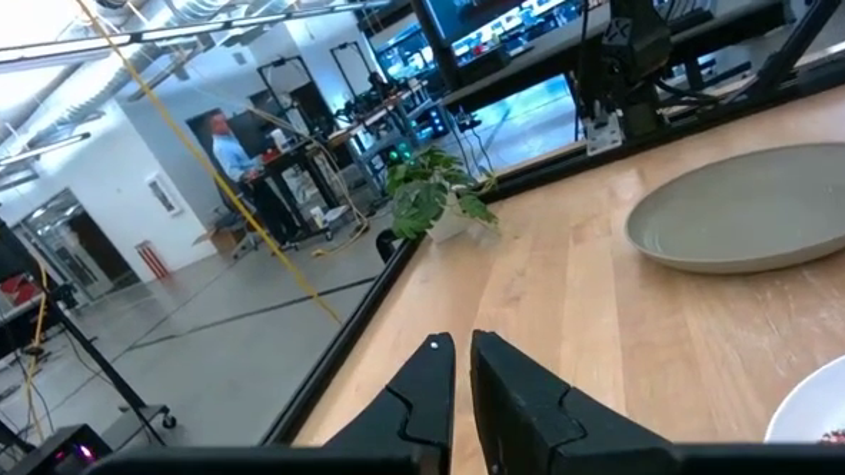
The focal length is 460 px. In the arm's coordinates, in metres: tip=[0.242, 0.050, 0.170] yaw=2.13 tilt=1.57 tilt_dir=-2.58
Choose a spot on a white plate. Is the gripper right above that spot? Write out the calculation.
White plate: at (825, 407)
Where the gripper would land: below the image
Offset right in the image ~ 0.136 m
Offset up in the image ~ 0.092 m
Image right, in the arm's axes = (cos(yaw), sin(yaw)) = (cos(2.13), sin(2.13)) = (-0.531, 0.848)
Image up, in the arm's axes = (-sin(yaw), cos(yaw)) = (-0.848, -0.531)
Move = offset right * image right + offset up * image up = 0.136 * (-0.531, 0.848) + 0.092 * (-0.848, -0.531) = (-0.150, 0.066) m
New position = tip + move = (0.242, 0.050) + (-0.150, 0.066) = (0.092, 0.116) m
Length of the move = sqrt((-0.150)**2 + 0.066**2) = 0.164 m
Lined up (within 0.02 m)? 0.164 >= 0.02, so no
